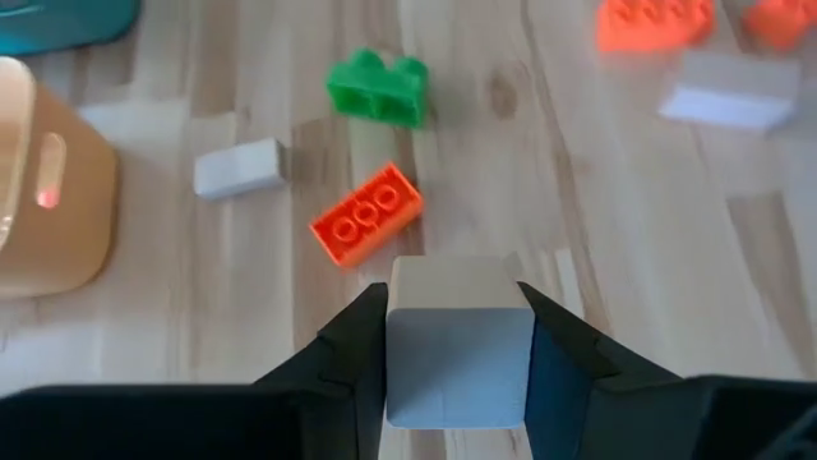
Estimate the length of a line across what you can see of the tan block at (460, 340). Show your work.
Physical span ≈ 4.0 cm
Opposite edges: (460, 257), (460, 428)
Span in the image = 428 - 257 = 171 px
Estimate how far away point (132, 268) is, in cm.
28.6
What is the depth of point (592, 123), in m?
0.266
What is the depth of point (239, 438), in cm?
3.6
